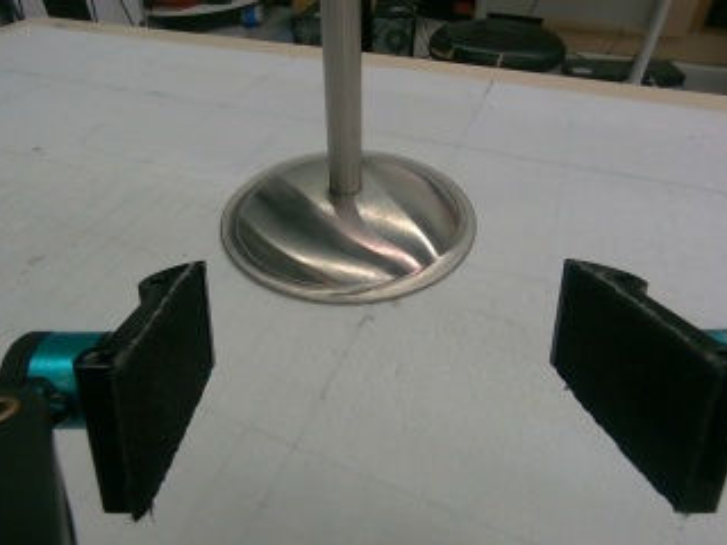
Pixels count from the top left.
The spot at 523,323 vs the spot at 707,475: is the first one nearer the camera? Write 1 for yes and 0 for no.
0

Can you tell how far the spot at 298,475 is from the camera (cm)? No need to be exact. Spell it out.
eighteen centimetres

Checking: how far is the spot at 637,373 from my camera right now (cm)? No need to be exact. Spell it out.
eight centimetres

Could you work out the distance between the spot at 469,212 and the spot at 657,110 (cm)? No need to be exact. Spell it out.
twenty-two centimetres

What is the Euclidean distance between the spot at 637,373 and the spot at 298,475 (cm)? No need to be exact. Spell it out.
thirteen centimetres

